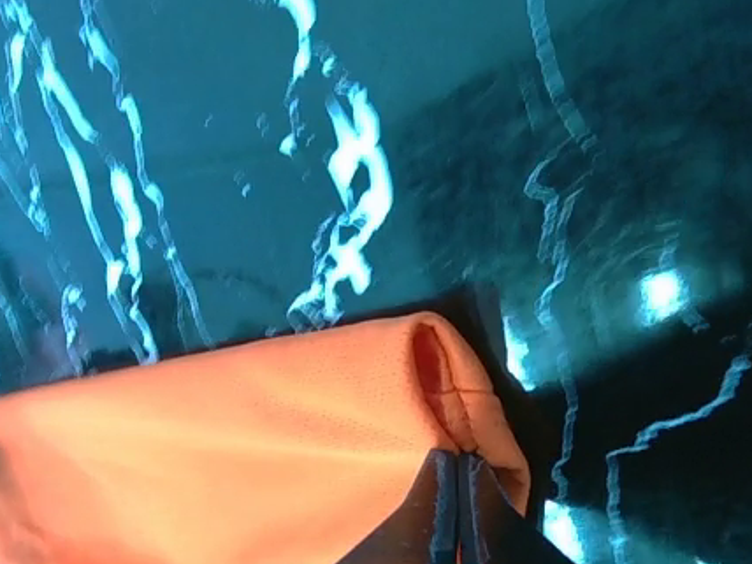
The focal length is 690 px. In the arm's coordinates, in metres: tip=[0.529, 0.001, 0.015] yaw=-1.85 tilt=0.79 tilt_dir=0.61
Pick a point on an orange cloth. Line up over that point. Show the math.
Orange cloth: at (241, 462)
Where the gripper would land: (468, 455)
Error right in the image ≈ -0.086 m
Error up in the image ≈ -0.031 m
Image right, in the arm's axes = (cos(yaw), sin(yaw)) = (cos(-1.85), sin(-1.85)) = (-0.276, -0.961)
Image up, in the arm's axes = (-sin(yaw), cos(yaw)) = (0.961, -0.276)
Move = error right · image right + error up · image up = -0.086 · (-0.276, -0.961) + (-0.031) · (0.961, -0.276) = (-0.006, 0.091) m
Goal = tip + move = (0.529, 0.001) + (-0.006, 0.091) = (0.523, 0.092) m
Length of the move = √((-0.006)² + 0.091²) = 0.091 m
Lined up before moving (within 0.02 m)? 0.091 ≥ 0.02, so no
